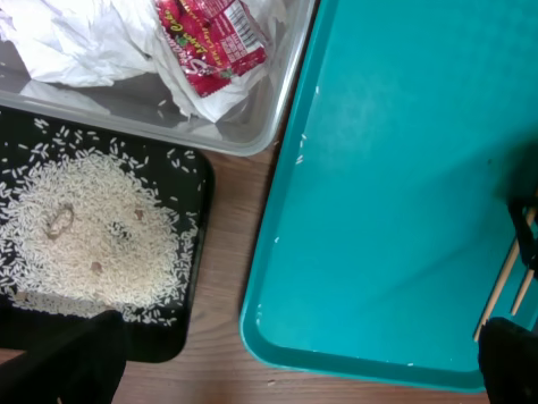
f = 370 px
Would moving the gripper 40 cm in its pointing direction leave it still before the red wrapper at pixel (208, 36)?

no

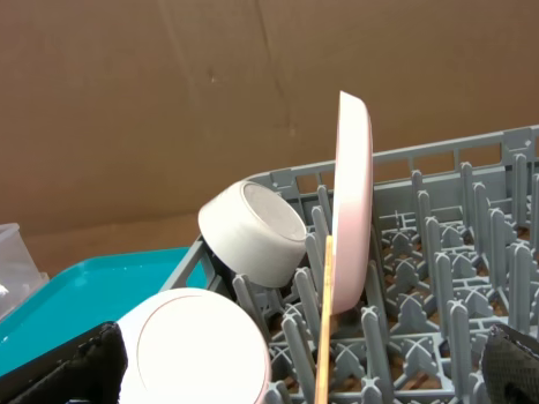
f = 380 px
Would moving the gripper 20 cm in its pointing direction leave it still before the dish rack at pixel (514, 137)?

yes

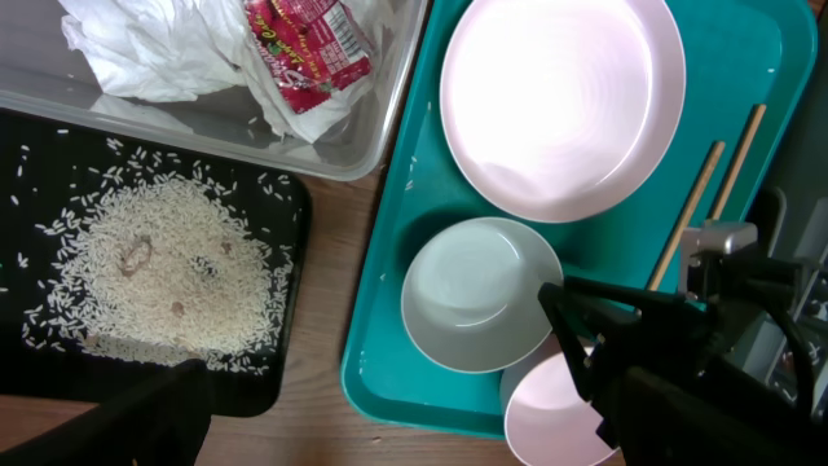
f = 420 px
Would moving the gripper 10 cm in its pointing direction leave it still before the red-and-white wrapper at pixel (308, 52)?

yes

